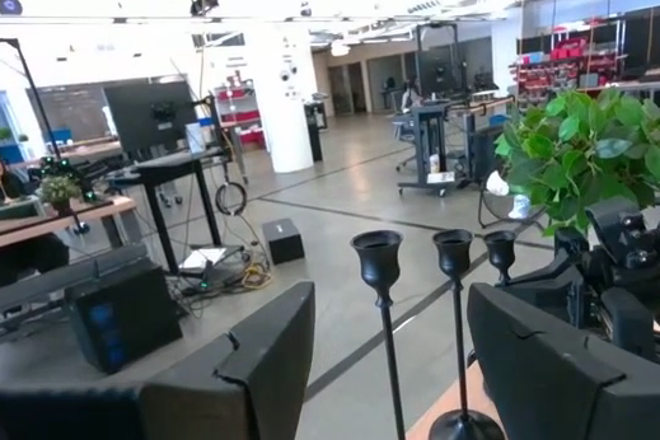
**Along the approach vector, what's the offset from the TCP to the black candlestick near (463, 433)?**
~7.3in

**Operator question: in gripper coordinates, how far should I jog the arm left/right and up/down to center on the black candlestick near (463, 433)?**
3.3in to the right, 9.6in down

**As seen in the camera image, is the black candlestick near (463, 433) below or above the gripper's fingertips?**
below

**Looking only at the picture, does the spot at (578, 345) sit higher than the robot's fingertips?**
no

